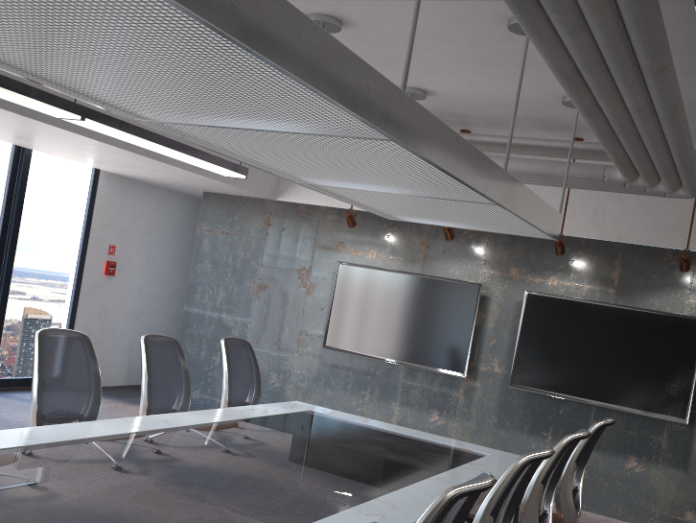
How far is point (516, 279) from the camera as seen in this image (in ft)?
27.8

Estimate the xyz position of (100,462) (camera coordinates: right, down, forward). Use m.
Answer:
(-1.09, 0.88, 3.66)

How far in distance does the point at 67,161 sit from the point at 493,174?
6.07m

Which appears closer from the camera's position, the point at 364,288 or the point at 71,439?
the point at 71,439

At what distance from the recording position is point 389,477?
4.40m

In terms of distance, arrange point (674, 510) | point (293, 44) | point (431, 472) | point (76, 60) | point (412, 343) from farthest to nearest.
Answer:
point (412, 343) > point (674, 510) > point (431, 472) > point (76, 60) > point (293, 44)

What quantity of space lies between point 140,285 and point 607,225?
569 centimetres

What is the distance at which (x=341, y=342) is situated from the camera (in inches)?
356

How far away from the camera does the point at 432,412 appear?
869cm

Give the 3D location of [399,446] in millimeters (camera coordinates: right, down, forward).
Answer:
(325, 1175, 5371)

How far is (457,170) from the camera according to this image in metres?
4.13

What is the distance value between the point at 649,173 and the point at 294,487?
3536 millimetres

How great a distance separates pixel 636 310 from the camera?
25.8 ft

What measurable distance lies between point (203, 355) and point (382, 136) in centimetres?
691

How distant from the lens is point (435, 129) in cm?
379

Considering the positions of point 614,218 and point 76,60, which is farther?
point 614,218

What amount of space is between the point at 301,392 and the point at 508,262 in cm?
268

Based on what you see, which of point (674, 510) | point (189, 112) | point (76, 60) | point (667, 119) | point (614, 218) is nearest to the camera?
point (76, 60)

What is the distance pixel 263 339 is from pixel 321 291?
90 centimetres

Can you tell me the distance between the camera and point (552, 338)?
26.7ft

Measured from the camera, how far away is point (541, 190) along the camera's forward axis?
27.8 ft

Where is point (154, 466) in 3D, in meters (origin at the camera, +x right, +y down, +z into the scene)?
(-0.87, 0.92, 3.75)

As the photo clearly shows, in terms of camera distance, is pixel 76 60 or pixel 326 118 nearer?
pixel 76 60
